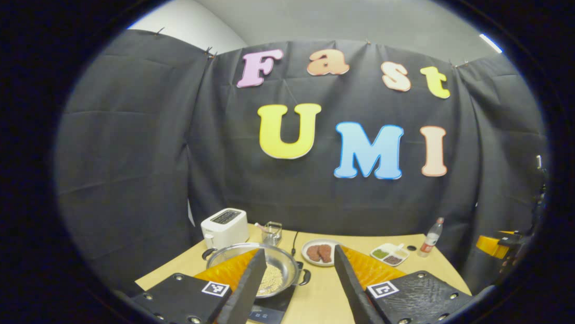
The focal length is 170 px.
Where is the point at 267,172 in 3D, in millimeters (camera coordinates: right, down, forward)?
(-115, 66, 939)

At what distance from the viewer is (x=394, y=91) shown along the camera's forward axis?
71.8cm

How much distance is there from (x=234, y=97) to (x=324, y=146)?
65.8 centimetres

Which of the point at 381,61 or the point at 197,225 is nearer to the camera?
the point at 381,61

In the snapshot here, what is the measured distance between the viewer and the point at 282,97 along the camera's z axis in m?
0.894

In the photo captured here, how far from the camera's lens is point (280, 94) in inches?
35.22

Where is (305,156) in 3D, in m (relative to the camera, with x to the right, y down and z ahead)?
(0.096, -0.035, 0.886)

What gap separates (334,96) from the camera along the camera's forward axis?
826 mm

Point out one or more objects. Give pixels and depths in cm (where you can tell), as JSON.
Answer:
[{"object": "steel pot", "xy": [286, 273]}, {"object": "divided dish", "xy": [389, 254]}, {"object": "white toaster", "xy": [224, 227], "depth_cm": 60.0}, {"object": "black induction cooktop", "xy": [276, 309]}, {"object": "water bottle", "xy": [430, 237]}, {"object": "small wire basket", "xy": [272, 232]}]

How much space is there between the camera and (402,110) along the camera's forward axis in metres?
0.718

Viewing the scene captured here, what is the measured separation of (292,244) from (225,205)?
20.67 inches

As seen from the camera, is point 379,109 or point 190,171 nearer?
point 379,109

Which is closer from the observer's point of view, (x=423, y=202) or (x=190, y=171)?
(x=423, y=202)

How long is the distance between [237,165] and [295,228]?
55.1 centimetres

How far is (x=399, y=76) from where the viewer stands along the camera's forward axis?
0.685 metres

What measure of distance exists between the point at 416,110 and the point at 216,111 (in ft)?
4.027

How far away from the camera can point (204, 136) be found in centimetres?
101.0

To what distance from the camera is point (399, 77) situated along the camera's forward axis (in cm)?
68.6
